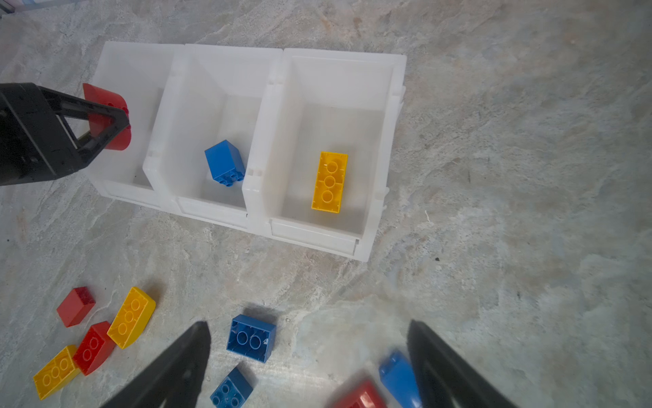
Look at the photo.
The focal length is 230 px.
Question: Suppose a hand presses on the camera-view left side of the blue brick at [224, 162] and shoves it sideways; will the blue brick at [224, 162] go away from the gripper or toward the gripper?
Answer: toward the gripper

Question: Would a rightward swipe starting at the blue brick at [224, 162], as seen by the camera, head toward the long yellow brick at [329, 182]?
Answer: yes

